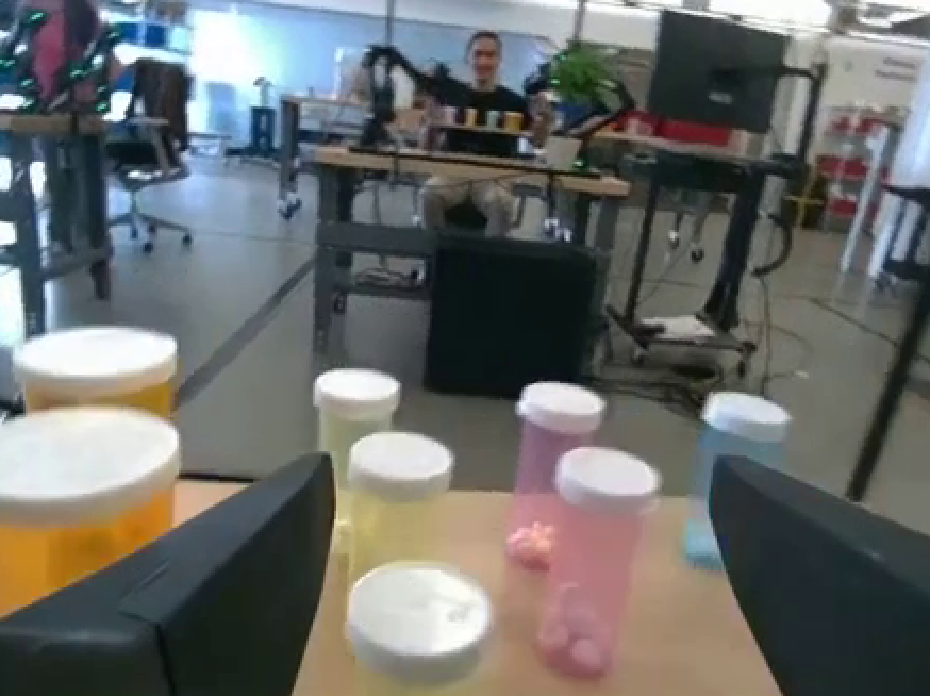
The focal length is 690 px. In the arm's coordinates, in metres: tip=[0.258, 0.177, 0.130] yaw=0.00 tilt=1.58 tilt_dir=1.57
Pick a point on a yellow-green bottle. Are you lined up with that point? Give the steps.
Yellow-green bottle: at (413, 639)
Where the gripper would land if it went straight down: below the image
Error right in the image ≈ -0.011 m
Error up in the image ≈ 0.003 m
Image right, in the arm's axes = (cos(yaw), sin(yaw)) = (cos(0.00), sin(0.00)) = (1.000, 0.000)
Image up, in the arm's axes = (-sin(yaw), cos(yaw)) = (0.000, 1.000)
Move = error right × image right + error up × image up = -0.011 × (1.000, 0.000) + 0.003 × (0.000, 1.000) = (-0.011, 0.003) m
New position = tip + move = (0.258, 0.177) + (-0.011, 0.003) = (0.247, 0.180) m
Distance to move = √((-0.011)² + 0.003²) = 0.011 m
Lined up (within 0.02 m)? 0.011 < 0.02, so yes
